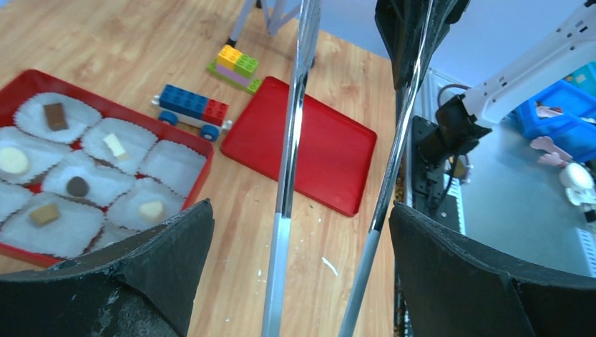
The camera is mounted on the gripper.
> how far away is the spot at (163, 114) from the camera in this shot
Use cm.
46.0 centimeters.
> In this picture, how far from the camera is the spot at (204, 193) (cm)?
44.9 centimeters.
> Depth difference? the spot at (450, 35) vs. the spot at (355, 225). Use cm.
23.5 centimeters.
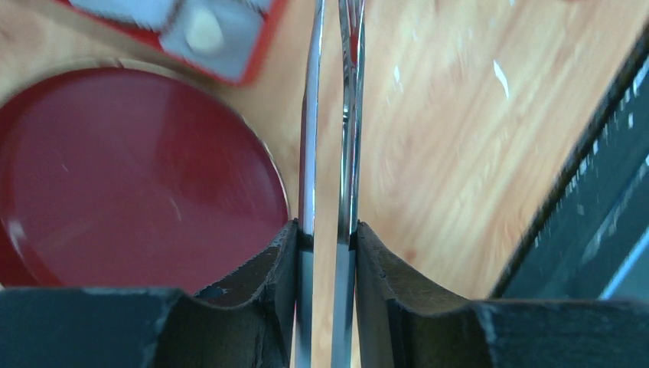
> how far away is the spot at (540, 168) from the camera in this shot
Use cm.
35.8 centimeters.
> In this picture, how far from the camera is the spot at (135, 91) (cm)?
30.6 centimeters.
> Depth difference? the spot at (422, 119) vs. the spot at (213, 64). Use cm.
4.9 centimeters.
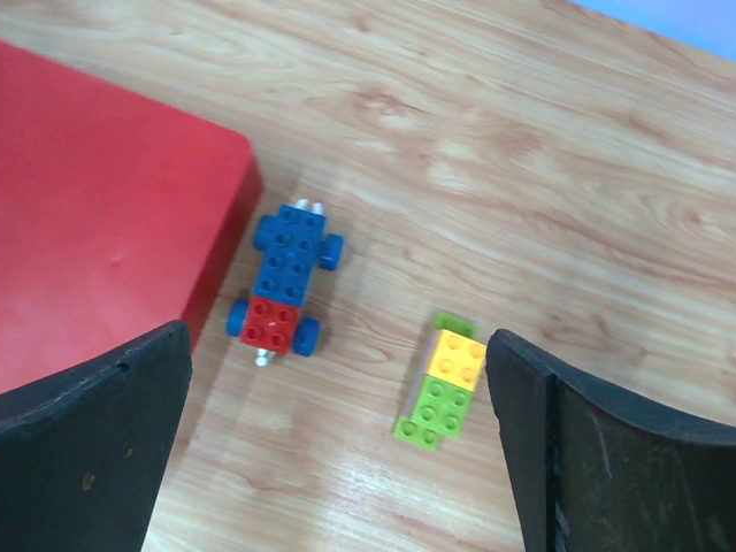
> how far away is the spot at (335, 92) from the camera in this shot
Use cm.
39.4 centimeters.
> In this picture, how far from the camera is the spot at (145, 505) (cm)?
11.6 centimeters.
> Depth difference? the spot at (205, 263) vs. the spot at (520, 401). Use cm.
18.5 centimeters.
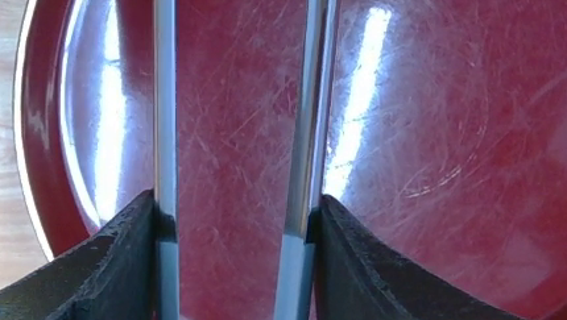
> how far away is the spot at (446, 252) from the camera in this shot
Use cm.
27.3 centimeters.
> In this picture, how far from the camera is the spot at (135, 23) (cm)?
20.4 centimeters.
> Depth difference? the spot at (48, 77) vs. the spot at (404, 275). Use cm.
10.5 centimeters.
